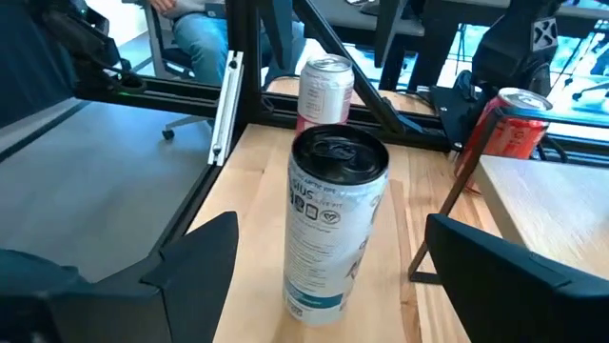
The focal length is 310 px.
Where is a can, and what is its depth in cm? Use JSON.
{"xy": [339, 157], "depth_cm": 16.0}
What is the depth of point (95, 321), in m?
0.043
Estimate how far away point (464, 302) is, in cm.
8.5
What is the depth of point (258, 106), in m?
0.455
